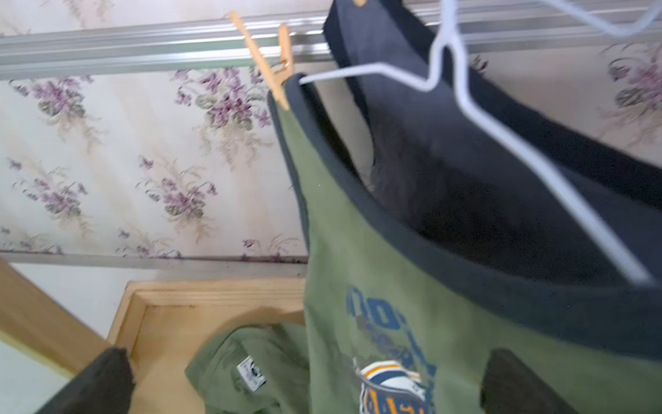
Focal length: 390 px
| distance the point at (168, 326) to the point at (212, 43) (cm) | 42 |
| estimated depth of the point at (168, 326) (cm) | 59 |
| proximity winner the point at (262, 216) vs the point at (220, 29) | point at (220, 29) |
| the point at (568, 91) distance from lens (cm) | 40 |
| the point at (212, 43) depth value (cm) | 34 |
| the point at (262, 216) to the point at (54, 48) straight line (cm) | 33 |
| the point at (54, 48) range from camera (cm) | 34 |
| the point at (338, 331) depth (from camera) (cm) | 39 |
